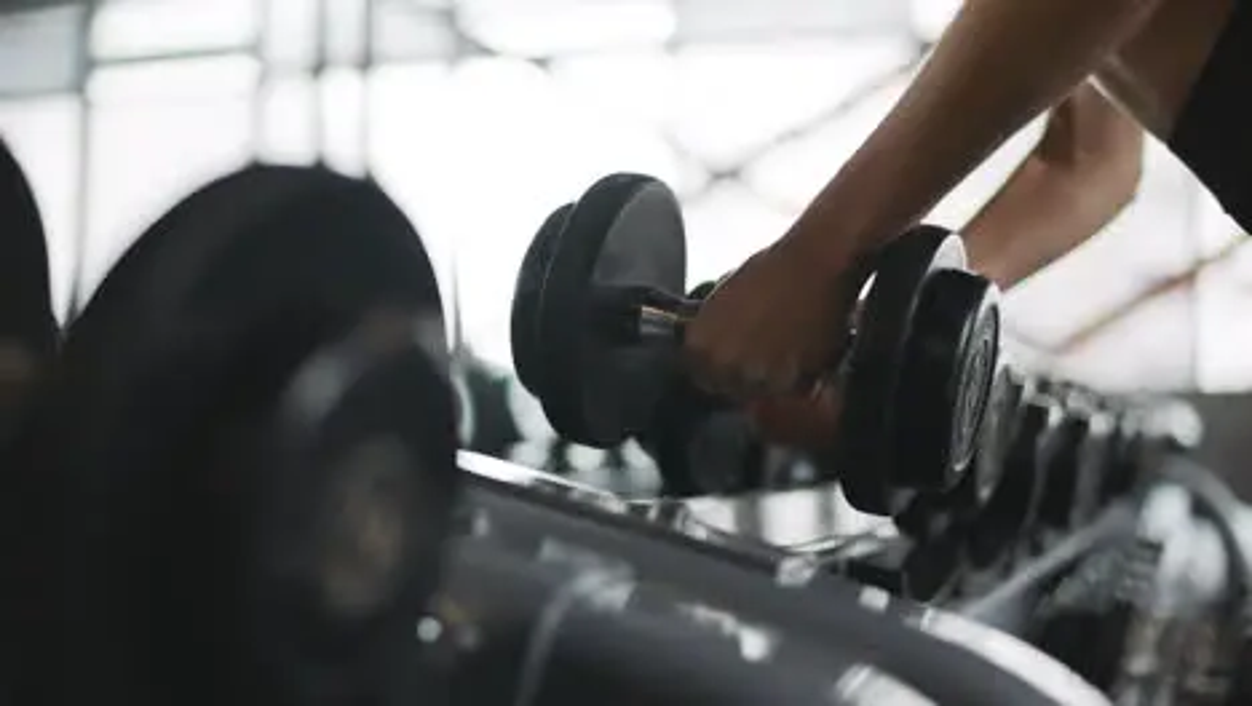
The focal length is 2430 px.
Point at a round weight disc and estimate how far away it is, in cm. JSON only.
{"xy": [886, 367], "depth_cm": 129.7}
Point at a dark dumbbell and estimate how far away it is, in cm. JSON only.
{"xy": [648, 314], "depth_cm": 144.9}
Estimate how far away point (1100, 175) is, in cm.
167.4
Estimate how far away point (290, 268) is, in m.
1.05
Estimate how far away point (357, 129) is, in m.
1.99
